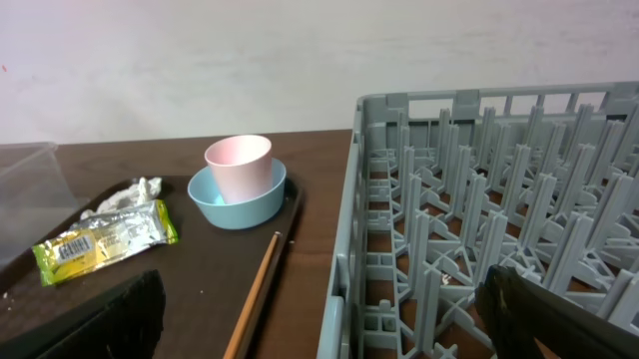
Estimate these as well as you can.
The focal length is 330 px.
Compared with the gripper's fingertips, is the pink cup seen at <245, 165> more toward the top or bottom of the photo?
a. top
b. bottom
a.
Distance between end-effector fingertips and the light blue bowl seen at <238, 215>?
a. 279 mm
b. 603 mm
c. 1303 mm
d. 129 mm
a.
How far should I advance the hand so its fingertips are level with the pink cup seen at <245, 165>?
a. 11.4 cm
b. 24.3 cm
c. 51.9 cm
b.
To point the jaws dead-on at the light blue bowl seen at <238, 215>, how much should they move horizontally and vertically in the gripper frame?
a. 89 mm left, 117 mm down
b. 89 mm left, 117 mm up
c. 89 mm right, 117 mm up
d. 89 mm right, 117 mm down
a.
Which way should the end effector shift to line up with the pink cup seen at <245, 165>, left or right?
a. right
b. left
b.
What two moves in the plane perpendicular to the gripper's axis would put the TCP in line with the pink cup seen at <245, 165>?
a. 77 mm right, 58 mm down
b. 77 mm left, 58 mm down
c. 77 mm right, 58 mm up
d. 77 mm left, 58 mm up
b.
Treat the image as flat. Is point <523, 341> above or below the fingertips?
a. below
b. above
a.
